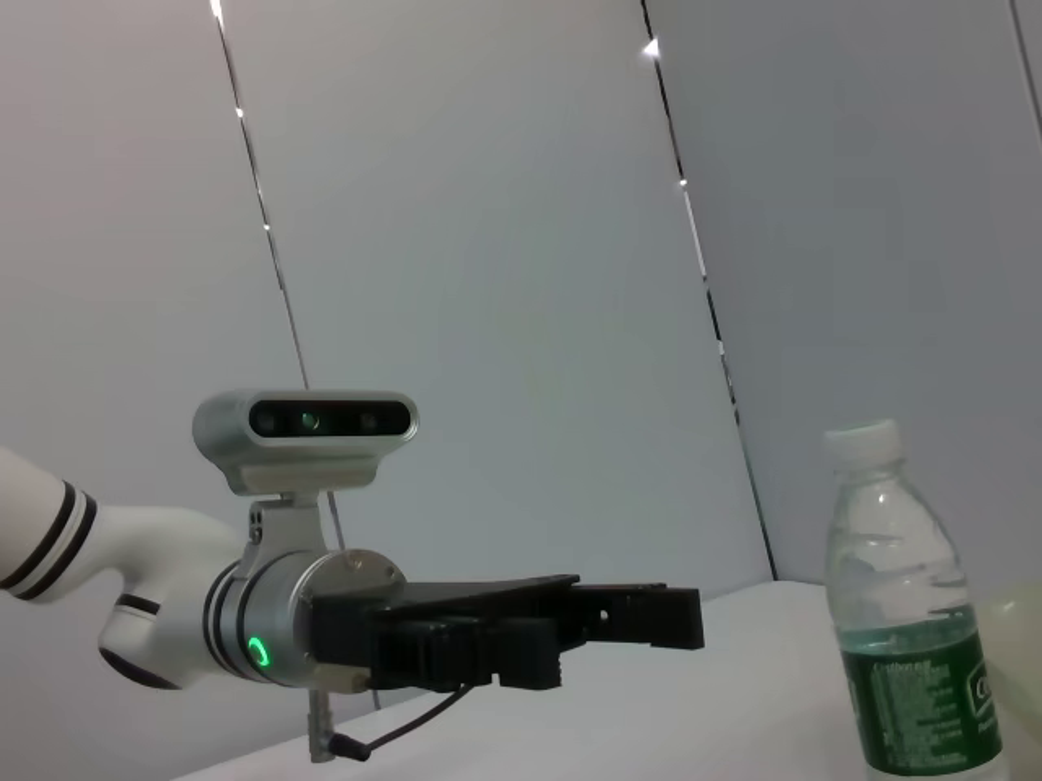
If the items were numbered upward starting from the bottom of the picture, which of the white cap at pixel (870, 446) or the bottle at pixel (896, 581) gets the smaller number? Answer: the bottle
Would the white cap at pixel (870, 446) sit on the left once the photo is rotated through 180 degrees? Answer: yes
